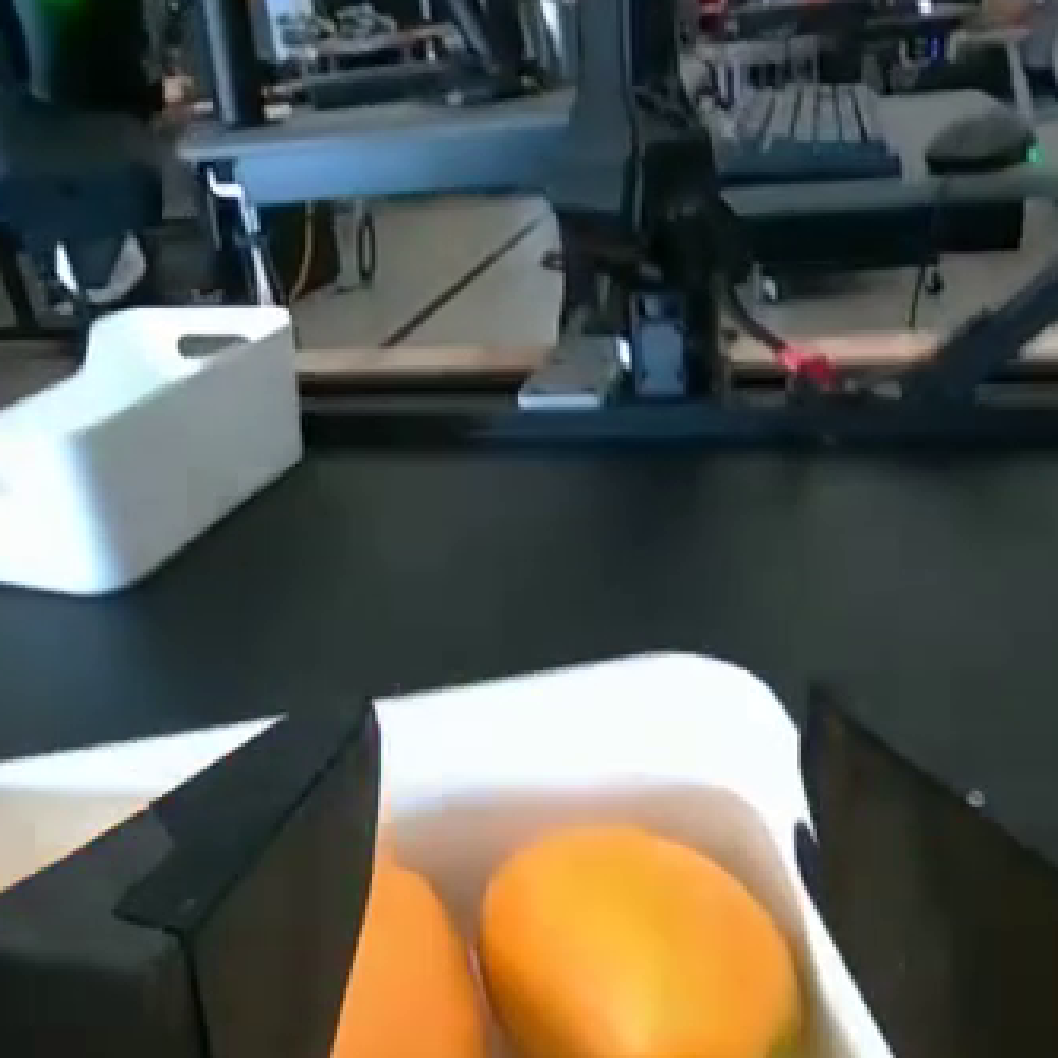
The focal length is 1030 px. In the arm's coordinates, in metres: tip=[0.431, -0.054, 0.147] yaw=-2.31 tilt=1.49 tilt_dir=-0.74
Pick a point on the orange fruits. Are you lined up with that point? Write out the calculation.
Orange fruits: at (637, 961)
Spot straight below the gripper: below the picture
Error right in the picture ≈ 0.010 m
Error up in the picture ≈ 0.057 m
Picture right, in the arm's axes = (cos(yaw), sin(yaw)) = (cos(-2.31), sin(-2.31)) = (-0.674, -0.739)
Picture up, in the arm's axes = (-sin(yaw), cos(yaw)) = (0.739, -0.674)
Move = error right × picture right + error up × picture up = 0.010 × (-0.674, -0.739) + 0.057 × (0.739, -0.674) = (0.035, -0.046) m
New position = tip + move = (0.431, -0.054) + (0.035, -0.046) = (0.466, -0.100) m
Length of the move = √(0.035² + (-0.046)²) = 0.058 m
Lined up (within 0.02 m)? 0.058 ≥ 0.02, so no
